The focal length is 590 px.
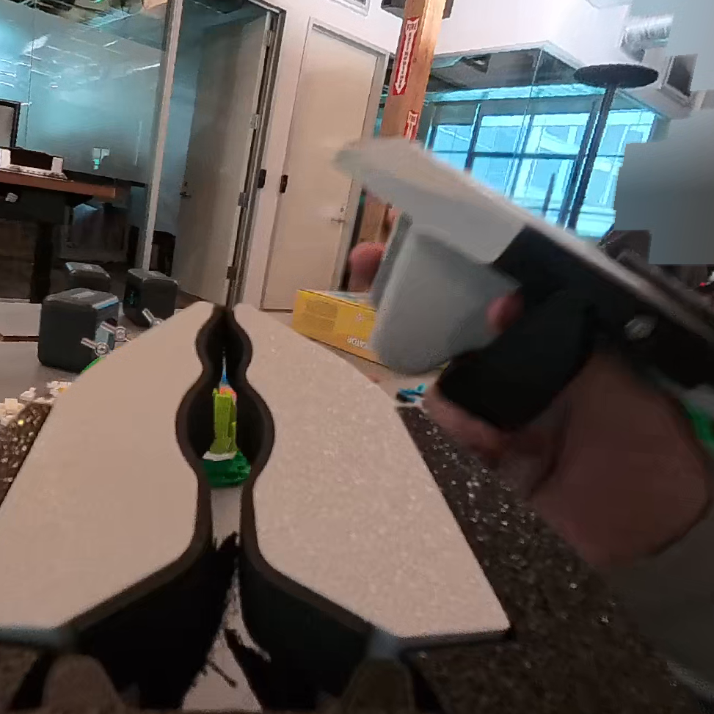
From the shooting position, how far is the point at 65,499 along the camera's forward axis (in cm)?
7.1

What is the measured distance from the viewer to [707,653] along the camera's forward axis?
0.739ft

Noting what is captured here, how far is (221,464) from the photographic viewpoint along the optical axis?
33.0 cm

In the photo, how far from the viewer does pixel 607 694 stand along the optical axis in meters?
0.07

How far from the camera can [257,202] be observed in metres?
4.88

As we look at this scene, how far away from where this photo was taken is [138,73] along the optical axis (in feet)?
12.79

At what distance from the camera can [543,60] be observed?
514.2cm
